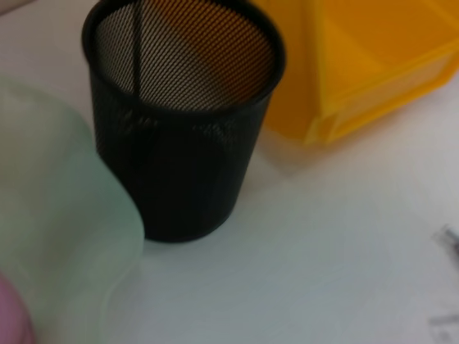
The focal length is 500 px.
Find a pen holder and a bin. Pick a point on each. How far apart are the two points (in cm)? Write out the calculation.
Pen holder: at (179, 147), depth ≈ 20.5 cm
Bin: at (360, 58), depth ≈ 36.5 cm
Difference across the image ≈ 15.0 cm
Depth difference = 36.5 − 20.5 = 16.0 cm
Straight-line distance = √(difference across the image² + depth difference²) = √(15.0² + 16.0²) = 21.9 cm
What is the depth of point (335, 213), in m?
0.294
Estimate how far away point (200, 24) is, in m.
0.239
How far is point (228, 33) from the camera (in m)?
0.237
